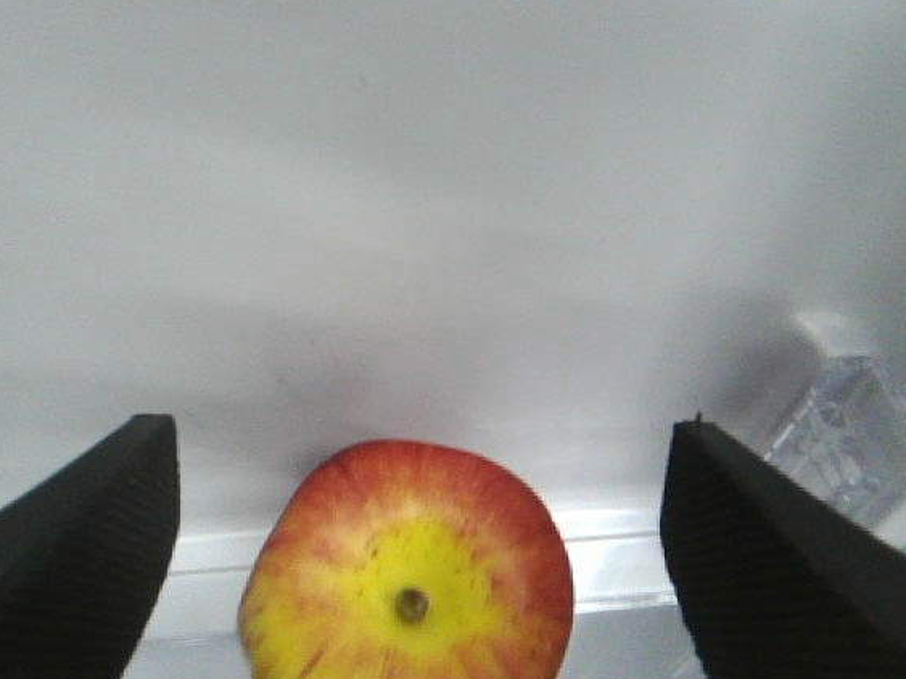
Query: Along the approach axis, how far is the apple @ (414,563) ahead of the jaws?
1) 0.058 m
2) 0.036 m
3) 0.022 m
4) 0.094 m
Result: 2) 0.036 m
